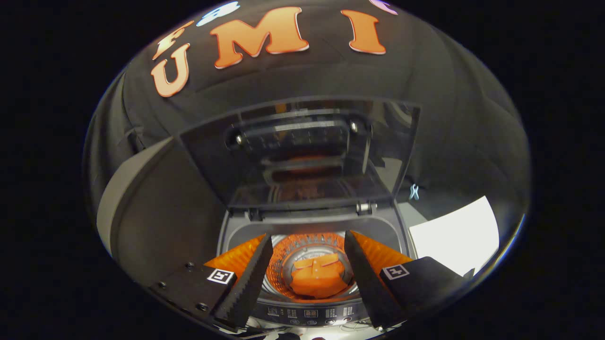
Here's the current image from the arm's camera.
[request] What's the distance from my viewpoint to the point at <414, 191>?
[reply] Maybe 1048 millimetres.
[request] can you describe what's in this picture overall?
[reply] it's a fisheye view looking past two gripper fingers with orange sides and square markers on them. between them is an open top-loading washing machine with something orange in the drum, and its see-through lid is up. big orange letters are on the dark surface behind it, and a white sheet-like thing is off to the right.
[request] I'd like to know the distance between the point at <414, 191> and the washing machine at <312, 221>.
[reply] I get 1168 millimetres.
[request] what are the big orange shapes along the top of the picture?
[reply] they're letters, with u, m and i easy to make out.
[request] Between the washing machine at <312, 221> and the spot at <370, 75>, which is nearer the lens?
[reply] Pretty sure it's the washing machine at <312, 221>.
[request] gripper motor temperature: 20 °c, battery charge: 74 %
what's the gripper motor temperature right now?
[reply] the gripper motor is at 20 °c.
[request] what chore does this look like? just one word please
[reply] laundry
